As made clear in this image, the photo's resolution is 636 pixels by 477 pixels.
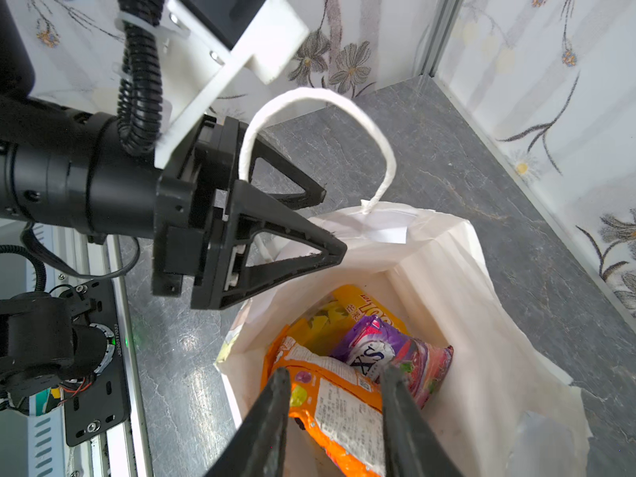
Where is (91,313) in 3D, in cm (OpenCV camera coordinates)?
(-33.4, 10.3, 42.5)

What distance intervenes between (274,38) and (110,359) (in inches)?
18.03

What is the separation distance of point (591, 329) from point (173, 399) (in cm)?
62.9

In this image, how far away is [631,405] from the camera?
36.4 centimetres

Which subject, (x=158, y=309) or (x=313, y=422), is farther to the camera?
(x=158, y=309)

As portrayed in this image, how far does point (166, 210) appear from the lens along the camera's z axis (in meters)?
0.12

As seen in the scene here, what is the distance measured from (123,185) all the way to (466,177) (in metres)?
0.54

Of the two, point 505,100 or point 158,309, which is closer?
point 158,309

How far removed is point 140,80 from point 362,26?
1.764 ft

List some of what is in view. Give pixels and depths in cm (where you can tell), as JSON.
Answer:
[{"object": "orange packet", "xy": [338, 408], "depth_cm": 18.3}, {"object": "yellow packet", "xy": [350, 305]}]

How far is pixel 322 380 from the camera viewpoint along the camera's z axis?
197mm

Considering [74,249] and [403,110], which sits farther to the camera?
[403,110]

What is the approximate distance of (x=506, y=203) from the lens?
0.48m

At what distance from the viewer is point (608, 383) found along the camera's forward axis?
37.5 centimetres

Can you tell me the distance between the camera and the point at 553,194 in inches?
18.88

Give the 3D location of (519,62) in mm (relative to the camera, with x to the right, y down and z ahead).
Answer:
(360, -295, 450)

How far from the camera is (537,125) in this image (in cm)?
46.1

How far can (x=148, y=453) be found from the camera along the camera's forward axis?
372 mm
